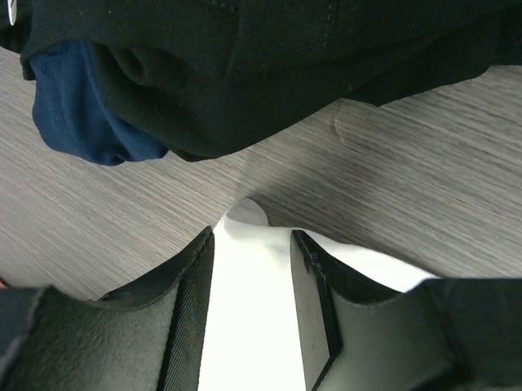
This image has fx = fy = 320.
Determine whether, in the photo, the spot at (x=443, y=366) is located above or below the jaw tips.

below

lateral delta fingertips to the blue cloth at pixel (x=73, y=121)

left: 82 millimetres

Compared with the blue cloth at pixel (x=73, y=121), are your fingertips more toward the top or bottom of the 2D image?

bottom

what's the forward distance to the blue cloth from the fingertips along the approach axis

39 millimetres

